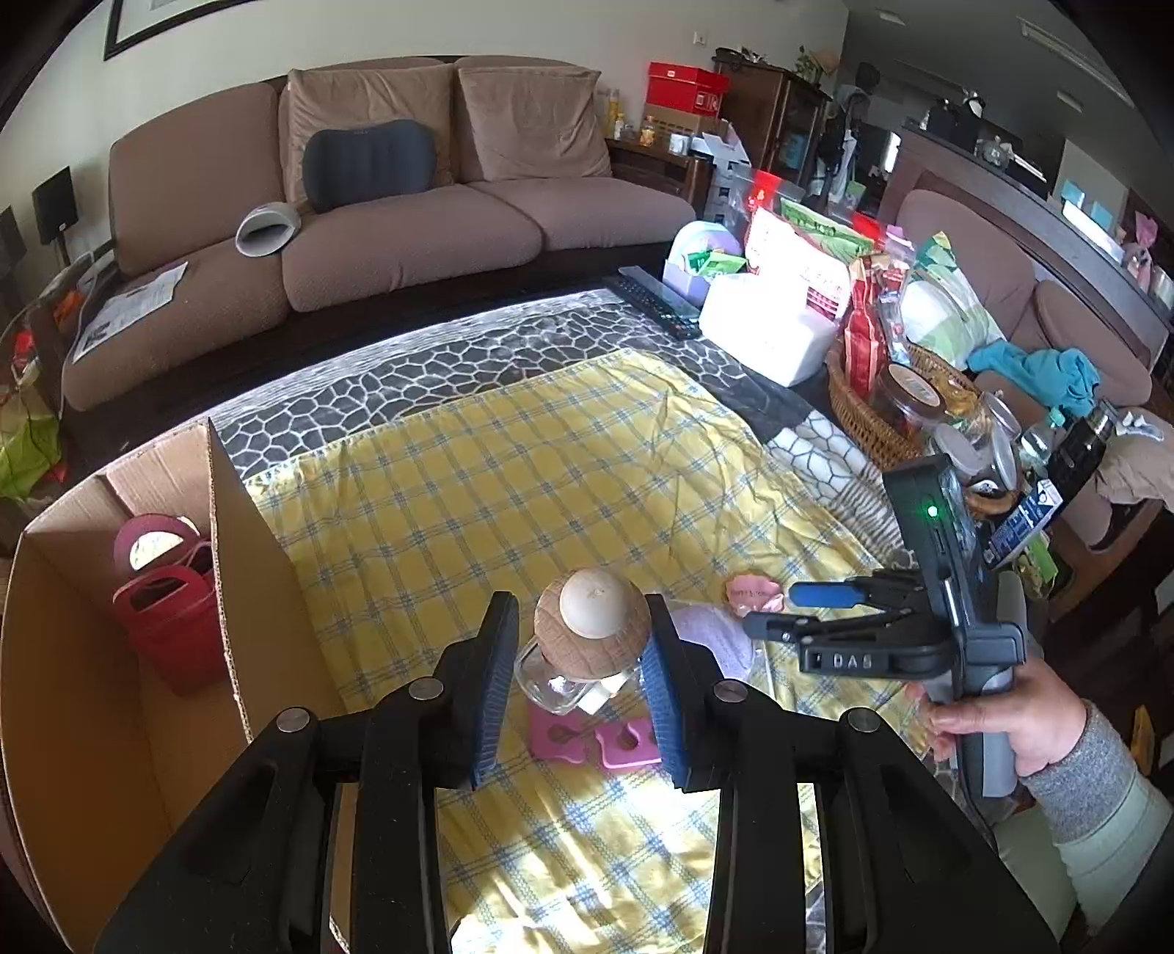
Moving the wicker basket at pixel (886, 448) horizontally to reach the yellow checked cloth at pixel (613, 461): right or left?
left
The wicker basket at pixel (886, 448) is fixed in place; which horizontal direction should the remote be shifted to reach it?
right
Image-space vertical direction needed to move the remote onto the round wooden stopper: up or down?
down
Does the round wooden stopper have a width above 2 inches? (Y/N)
N
